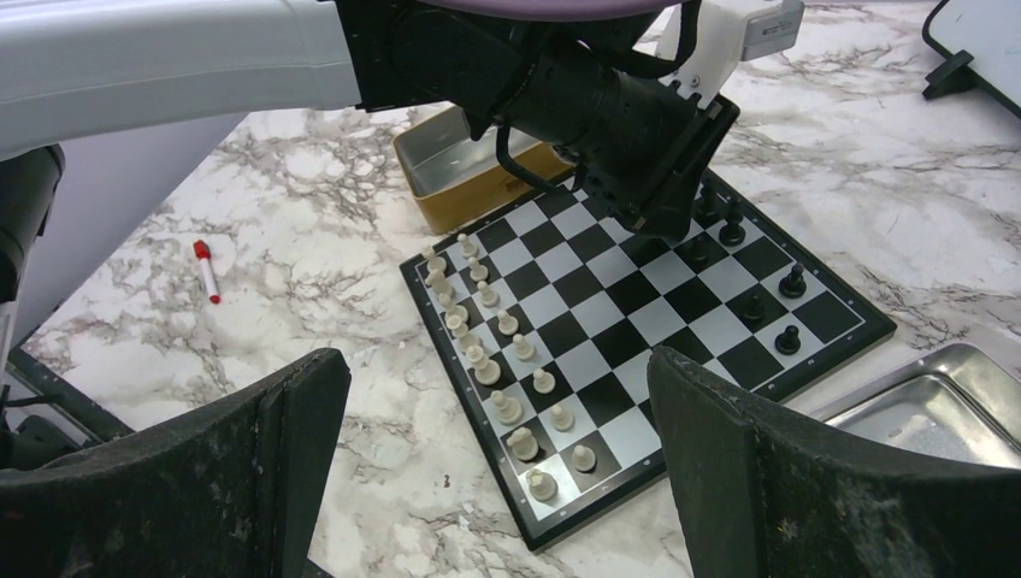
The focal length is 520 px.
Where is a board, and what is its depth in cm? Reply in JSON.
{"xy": [607, 292], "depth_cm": 41.7}
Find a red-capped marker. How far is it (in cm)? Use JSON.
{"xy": [200, 246], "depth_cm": 60.8}
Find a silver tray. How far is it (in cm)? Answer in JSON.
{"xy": [937, 410], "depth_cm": 31.9}
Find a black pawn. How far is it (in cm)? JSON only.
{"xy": [789, 342], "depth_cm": 34.9}
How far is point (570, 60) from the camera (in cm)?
26.1
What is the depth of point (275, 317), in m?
0.527
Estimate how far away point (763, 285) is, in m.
0.383
